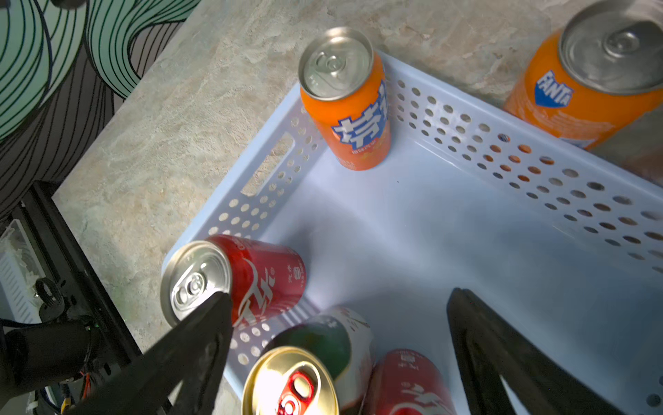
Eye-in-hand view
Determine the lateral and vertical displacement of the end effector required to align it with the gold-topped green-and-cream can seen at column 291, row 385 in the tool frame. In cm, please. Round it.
Left 2 cm; down 4 cm.
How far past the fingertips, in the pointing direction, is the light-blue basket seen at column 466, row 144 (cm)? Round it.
14 cm.
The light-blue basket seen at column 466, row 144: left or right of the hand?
Right.
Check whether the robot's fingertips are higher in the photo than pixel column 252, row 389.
Yes.
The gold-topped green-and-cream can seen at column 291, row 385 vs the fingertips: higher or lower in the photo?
Lower.
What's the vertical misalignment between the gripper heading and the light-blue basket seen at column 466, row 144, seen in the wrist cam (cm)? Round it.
Up 4 cm.
